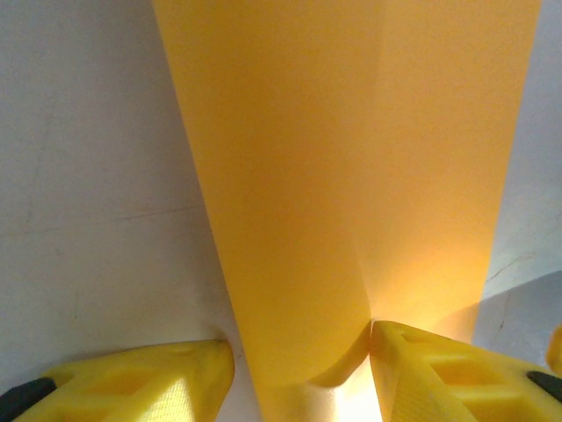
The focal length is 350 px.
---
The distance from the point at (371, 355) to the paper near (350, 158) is 5.3 centimetres.
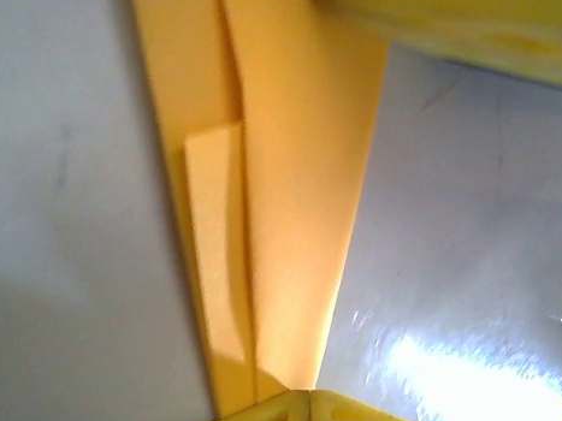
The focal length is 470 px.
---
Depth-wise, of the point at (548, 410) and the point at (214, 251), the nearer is the point at (214, 251).
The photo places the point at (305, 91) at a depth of 7.7 centimetres.
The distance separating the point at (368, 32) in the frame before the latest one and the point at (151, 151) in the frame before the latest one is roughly 4.7 centimetres.
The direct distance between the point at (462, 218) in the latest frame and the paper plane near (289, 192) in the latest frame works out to 6.6 centimetres.
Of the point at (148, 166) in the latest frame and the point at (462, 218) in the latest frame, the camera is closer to the point at (148, 166) in the latest frame.
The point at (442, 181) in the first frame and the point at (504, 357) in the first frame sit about 4.4 centimetres from each other.
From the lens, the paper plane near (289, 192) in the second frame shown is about 7.9 centimetres away.
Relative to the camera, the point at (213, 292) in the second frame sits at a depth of 7.3 centimetres.
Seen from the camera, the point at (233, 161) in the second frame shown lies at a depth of 7.0 centimetres.
